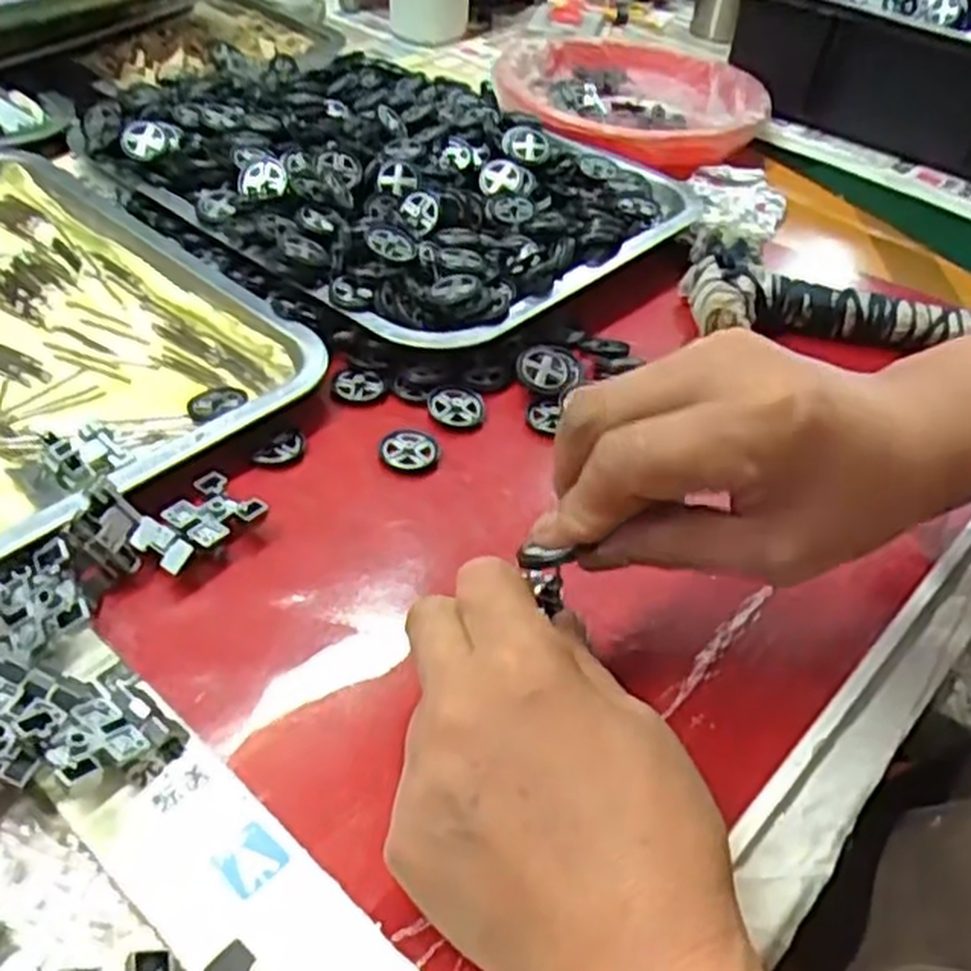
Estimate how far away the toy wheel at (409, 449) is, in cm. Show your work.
Edge pixels: (378, 451), (440, 451)
Real size: about 2.8 cm
Size in the image = 440 - 378 = 62 px
Focal length: about 930 px
Depth = focal length * real size / size in the image = 930 * 2.8 / 62 = 42.0 cm
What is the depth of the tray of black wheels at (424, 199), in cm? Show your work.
Edge pixels: (78, 138), (698, 215)
Real size: about 38.9 cm
Size in the image = sqrt((698 - 78)^2 + (215 - 138)^2) = 625 px
Depth = focal length * real size / size in the image = 930 * 38.9 / 625 = 57.9 cm
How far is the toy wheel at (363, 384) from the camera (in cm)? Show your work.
Edge pixels: (331, 385), (388, 388)
Real size: about 2.8 cm
Size in the image = sqrt((388 - 331)^2 + (388 - 385)^2) = 57 px
Depth = focal length * real size / size in the image = 930 * 2.8 / 57 = 45.7 cm
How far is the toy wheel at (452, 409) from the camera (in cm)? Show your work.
Edge pixels: (427, 409), (485, 409)
Real size: about 2.8 cm
Size in the image = 485 - 427 = 58 px
Depth = focal length * real size / size in the image = 930 * 2.8 / 58 = 44.9 cm
